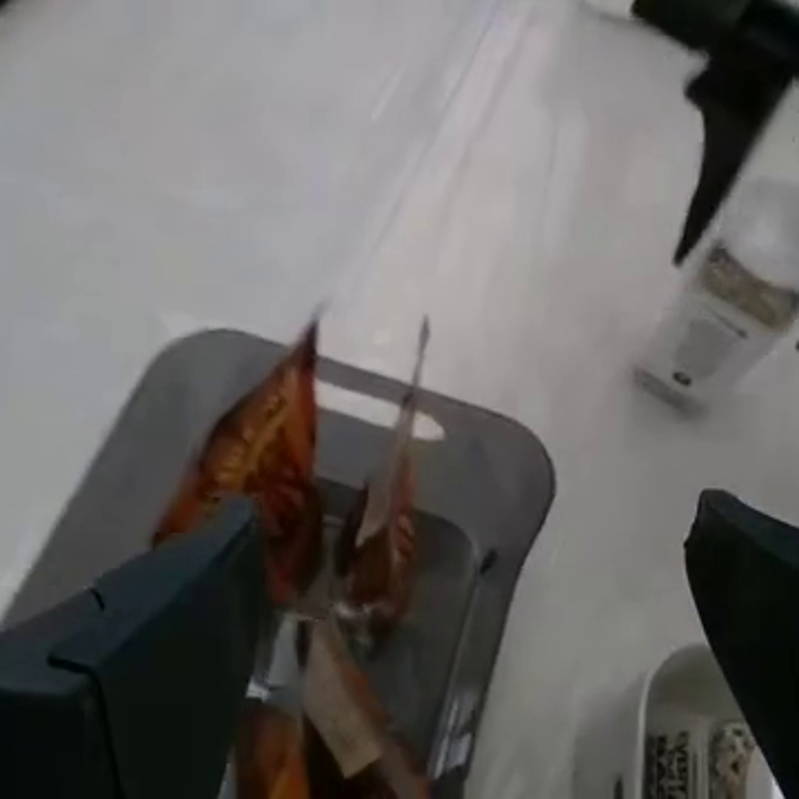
Query: Camera-to-white-lidded jar seen at (775, 254) range (centimetres)?
Result: 27.0 cm
Query: In which direction and by how much should the end effector translate sideways to align with the white-lidded jar seen at (775, 254) (centimetres)?
Result: right 12.7 cm
Query: up or down in the picture so the gripper points at the white-lidded jar seen at (775, 254)
Result: up
